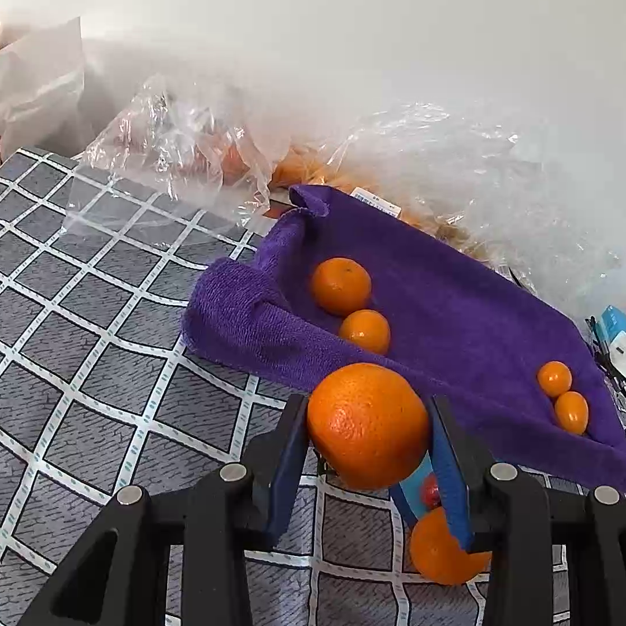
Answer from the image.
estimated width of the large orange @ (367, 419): 3.5 centimetres
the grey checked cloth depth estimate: 12.7 centimetres
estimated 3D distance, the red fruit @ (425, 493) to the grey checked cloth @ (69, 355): 19.2 centimetres
